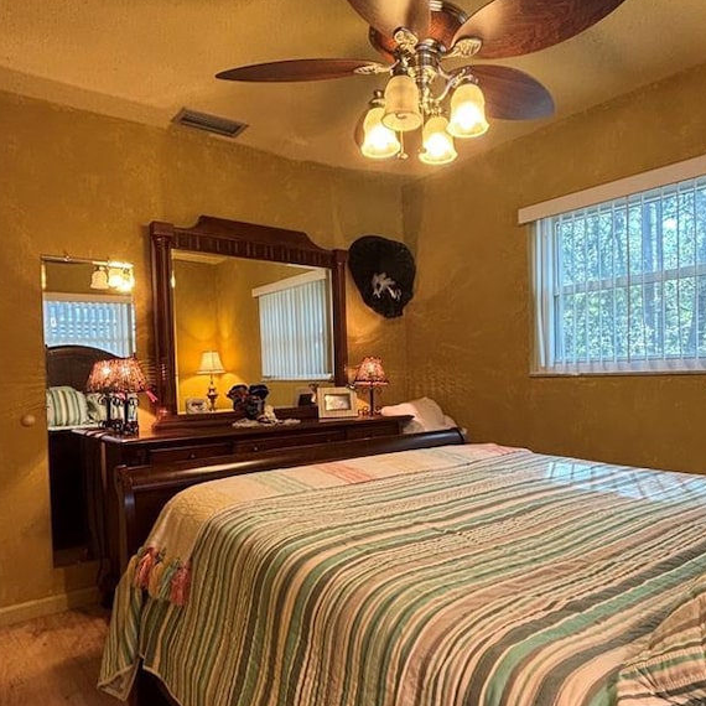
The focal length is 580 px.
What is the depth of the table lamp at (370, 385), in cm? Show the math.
Endpoints: (364, 358), (379, 412)
Actual size ≈ 34.2 cm
Size in the image = √((379 − 364)² + (412 − 358)²) = 56 px
Depth = focal length × actual size ÷ size in the image = 580 × 34.2 ÷ 56 = 354.2 cm
